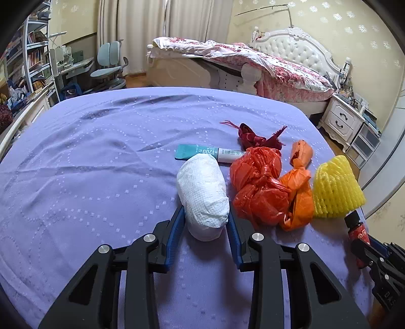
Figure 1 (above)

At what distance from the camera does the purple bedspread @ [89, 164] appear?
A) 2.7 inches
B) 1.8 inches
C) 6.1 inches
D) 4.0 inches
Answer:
C) 6.1 inches
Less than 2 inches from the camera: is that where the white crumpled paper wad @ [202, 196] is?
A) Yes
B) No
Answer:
B) No
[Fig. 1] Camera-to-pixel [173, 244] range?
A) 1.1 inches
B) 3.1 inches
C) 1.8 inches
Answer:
B) 3.1 inches
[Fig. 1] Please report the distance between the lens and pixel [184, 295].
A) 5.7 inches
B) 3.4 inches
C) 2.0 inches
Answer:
B) 3.4 inches
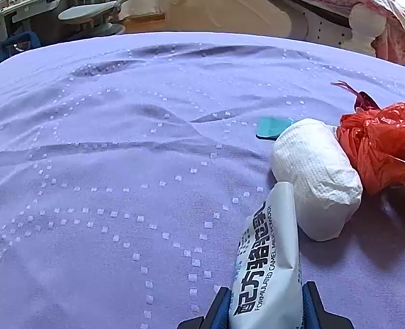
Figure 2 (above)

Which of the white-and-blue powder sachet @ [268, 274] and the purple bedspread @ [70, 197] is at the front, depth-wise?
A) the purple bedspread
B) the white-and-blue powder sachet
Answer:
B) the white-and-blue powder sachet
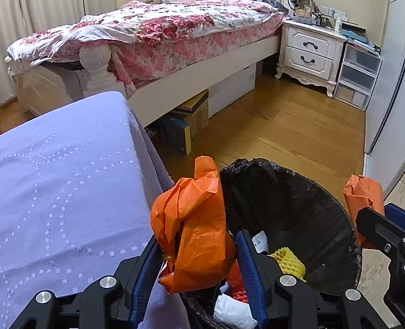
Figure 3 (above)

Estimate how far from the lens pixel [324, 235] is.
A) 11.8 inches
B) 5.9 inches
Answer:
A) 11.8 inches
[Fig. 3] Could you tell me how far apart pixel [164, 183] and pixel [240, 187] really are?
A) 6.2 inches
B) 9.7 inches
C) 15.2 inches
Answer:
A) 6.2 inches
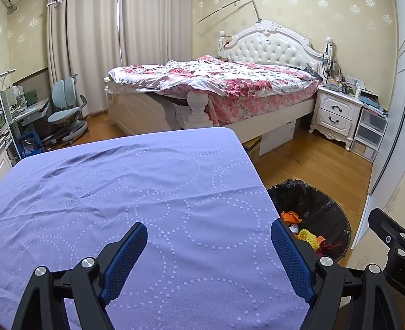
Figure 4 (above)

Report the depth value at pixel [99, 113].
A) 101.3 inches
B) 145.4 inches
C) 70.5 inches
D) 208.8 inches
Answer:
A) 101.3 inches
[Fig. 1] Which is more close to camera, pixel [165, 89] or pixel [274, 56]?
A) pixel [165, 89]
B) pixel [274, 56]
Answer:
A) pixel [165, 89]
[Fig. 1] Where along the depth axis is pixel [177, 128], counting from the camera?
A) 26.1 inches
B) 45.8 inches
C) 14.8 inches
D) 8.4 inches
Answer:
D) 8.4 inches
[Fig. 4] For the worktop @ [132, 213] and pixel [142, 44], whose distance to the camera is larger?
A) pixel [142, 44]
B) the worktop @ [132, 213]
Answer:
A) pixel [142, 44]
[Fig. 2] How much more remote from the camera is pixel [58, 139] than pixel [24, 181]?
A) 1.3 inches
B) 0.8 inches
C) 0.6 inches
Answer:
A) 1.3 inches
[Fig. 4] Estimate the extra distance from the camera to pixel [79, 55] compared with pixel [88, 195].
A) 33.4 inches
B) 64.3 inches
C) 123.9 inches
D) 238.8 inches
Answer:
B) 64.3 inches
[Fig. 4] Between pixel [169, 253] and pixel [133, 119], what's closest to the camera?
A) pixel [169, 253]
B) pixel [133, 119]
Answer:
A) pixel [169, 253]
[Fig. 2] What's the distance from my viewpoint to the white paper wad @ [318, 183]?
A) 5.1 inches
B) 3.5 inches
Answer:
A) 5.1 inches
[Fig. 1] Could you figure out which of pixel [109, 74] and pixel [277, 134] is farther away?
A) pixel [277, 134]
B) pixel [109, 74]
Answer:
B) pixel [109, 74]
